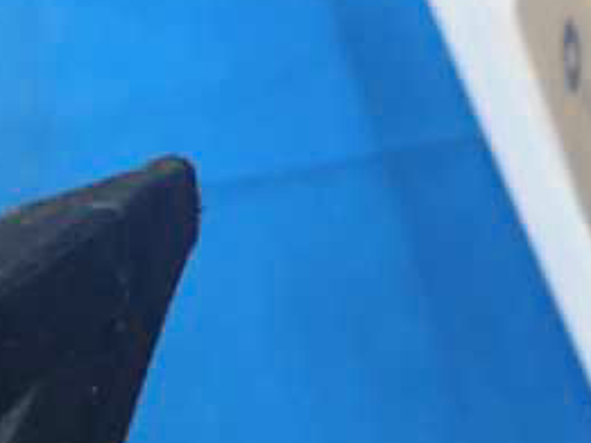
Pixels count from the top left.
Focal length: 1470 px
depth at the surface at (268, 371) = 49.2 centimeters
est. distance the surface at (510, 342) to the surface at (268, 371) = 8.2 centimeters
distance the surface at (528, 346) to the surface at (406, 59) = 15.7 centimeters
